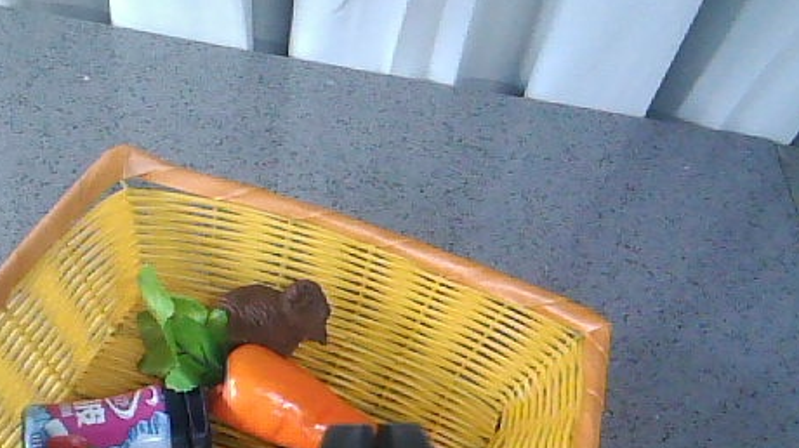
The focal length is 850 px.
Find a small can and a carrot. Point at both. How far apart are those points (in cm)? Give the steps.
Small can: at (145, 438), depth ≈ 38.0 cm
Carrot: at (268, 395), depth ≈ 40.0 cm
Offset across the image ≈ 5.4 cm
Depth offset = 40.0 - 38.0 = 2.0 cm
Distance = sqrt(offset across the image^2 + depth offset^2) = sqrt(5.4^2 + 2.0^2) = 5.8 cm
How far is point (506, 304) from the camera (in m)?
0.456
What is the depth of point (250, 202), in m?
0.457
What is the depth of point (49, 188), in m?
0.524
